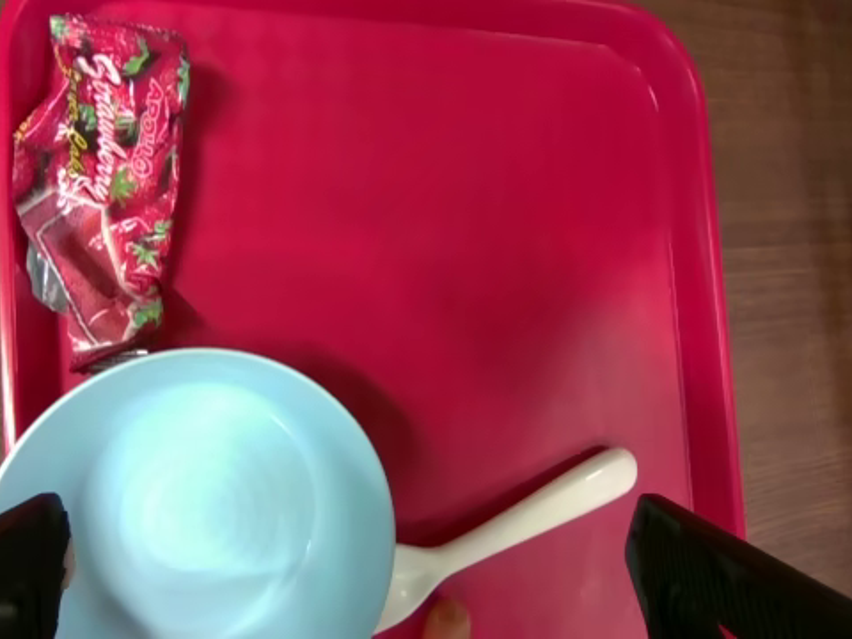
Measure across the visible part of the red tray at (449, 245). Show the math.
Real size ≈ 29.9 cm
Edges: (0, 319), (725, 319)
Size in pixels = 725 - 0 = 725 px
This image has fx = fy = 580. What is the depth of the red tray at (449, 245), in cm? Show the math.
Distance = focal length × real size / size in pixels = 580 × 29.9 / 725 = 23.9 cm
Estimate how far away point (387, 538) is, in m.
0.181
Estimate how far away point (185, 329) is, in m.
0.214
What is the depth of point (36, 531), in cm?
8.5
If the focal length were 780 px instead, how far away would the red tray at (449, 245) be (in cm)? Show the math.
Distance = focal length × real size / size in pixels = 780 × 29.9 / 725 = 32.2 cm
